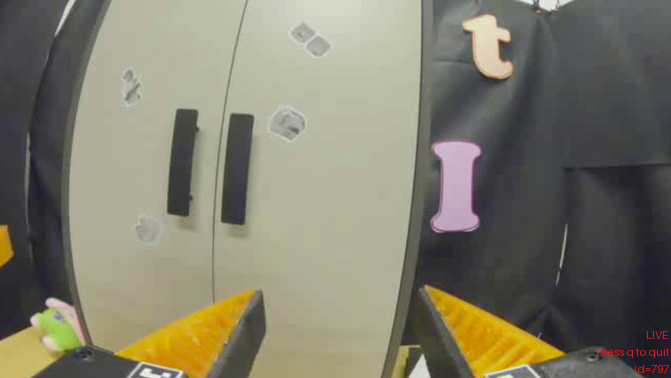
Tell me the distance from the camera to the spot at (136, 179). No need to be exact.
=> It's about 0.41 meters away.
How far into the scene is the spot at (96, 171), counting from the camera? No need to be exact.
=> It's about 0.40 meters away.
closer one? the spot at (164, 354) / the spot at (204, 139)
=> The closer one is the spot at (164, 354).
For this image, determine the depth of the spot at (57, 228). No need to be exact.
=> It's 0.84 meters away.
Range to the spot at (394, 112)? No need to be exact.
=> It's 0.42 meters away.
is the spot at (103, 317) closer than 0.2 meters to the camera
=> No
